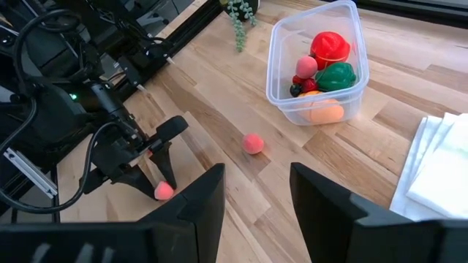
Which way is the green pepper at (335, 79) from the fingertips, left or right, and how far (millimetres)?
Right 122 mm

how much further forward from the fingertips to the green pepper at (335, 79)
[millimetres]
238 mm

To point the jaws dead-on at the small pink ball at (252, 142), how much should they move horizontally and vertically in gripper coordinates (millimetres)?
Right 10 mm, down 87 mm

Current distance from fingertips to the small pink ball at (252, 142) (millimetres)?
255 mm

